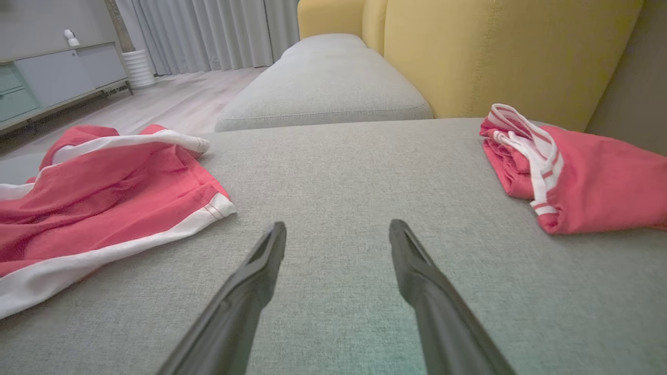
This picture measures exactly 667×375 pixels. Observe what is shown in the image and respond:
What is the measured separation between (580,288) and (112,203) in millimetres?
386

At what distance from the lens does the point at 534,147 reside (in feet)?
0.84

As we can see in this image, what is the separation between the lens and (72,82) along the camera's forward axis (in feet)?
6.46

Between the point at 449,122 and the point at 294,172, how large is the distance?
0.26 metres

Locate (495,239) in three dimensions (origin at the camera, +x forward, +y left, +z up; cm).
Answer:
(19.3, -12.2, -2.4)

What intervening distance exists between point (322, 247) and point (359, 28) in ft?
9.28

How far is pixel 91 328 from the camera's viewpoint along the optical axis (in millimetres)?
157

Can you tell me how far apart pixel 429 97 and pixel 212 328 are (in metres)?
0.77

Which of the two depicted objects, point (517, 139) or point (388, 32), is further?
point (388, 32)

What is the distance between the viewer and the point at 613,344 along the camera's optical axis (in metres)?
0.14

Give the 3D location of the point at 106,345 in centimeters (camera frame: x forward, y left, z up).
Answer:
(15.0, 13.8, -8.3)

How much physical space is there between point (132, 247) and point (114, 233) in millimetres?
22

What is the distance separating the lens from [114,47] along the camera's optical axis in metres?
2.40

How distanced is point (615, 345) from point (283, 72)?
1.00m

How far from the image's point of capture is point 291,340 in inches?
5.81

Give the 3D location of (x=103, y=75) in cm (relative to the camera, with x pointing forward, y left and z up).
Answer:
(228.0, 212.8, 123.0)

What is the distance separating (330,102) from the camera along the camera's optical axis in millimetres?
619

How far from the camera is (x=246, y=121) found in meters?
0.62

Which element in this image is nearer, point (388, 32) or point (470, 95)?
point (470, 95)

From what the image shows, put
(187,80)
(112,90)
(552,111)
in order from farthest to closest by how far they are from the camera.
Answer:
(187,80)
(112,90)
(552,111)

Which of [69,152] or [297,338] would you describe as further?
[69,152]

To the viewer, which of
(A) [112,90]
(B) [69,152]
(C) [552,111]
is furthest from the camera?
(A) [112,90]

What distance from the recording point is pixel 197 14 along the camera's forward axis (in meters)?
3.05
